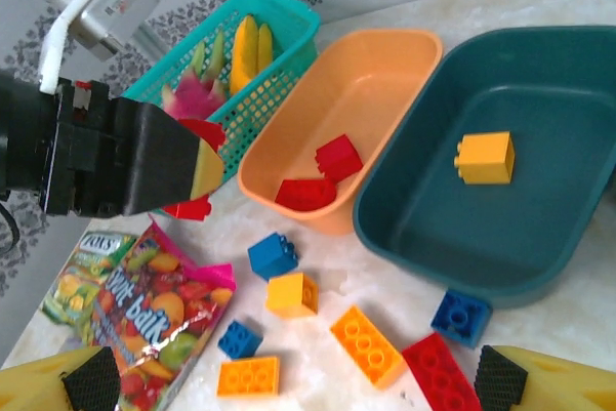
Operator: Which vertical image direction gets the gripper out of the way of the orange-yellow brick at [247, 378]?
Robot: Up.
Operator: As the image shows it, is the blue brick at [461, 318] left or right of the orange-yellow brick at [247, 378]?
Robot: Right.
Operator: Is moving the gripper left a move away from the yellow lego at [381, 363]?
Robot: Yes.
